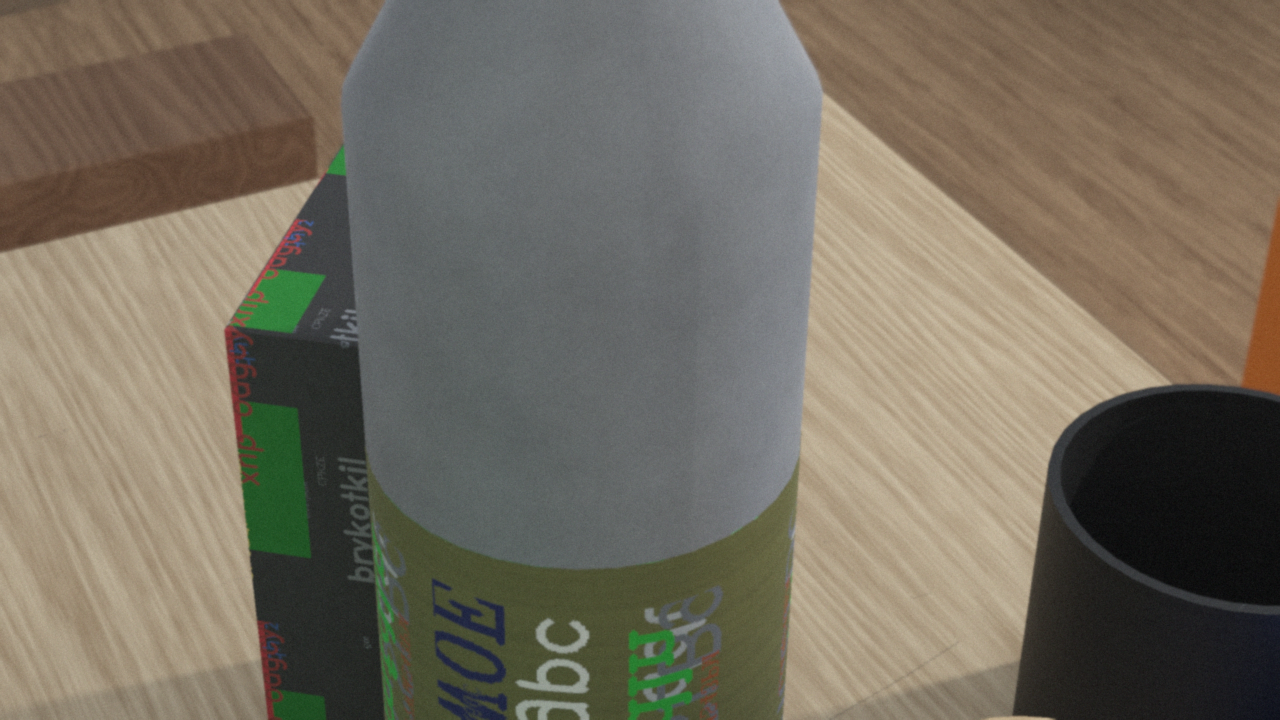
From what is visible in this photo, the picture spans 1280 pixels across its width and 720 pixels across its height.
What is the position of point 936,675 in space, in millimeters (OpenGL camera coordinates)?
(82, -87, -628)

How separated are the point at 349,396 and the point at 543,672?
0.078m

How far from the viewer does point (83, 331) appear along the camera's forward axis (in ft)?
2.499

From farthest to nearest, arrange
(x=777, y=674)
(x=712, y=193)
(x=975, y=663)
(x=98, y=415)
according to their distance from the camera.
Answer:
(x=98, y=415)
(x=975, y=663)
(x=777, y=674)
(x=712, y=193)

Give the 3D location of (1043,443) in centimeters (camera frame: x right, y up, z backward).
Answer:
(12.7, -2.6, -71.6)

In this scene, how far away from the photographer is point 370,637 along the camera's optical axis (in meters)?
0.515

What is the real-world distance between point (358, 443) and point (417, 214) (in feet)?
0.342

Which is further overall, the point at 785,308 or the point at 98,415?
the point at 98,415

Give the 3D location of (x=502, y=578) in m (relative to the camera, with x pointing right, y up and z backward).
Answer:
(-0.026, -0.041, -0.428)

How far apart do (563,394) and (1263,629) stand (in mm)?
206

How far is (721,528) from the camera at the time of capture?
1.409ft

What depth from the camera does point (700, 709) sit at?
45.4cm

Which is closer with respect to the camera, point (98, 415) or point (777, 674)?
point (777, 674)

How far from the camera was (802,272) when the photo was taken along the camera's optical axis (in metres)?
0.419

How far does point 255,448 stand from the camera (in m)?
0.490

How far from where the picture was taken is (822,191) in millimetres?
843

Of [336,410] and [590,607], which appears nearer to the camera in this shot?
[590,607]

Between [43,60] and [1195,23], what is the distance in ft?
4.886

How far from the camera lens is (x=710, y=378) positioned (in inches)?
16.03

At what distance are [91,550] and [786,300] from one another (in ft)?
1.059

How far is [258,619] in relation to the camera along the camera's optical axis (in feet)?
1.703

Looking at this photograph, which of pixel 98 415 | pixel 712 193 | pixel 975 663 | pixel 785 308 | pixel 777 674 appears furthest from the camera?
pixel 98 415
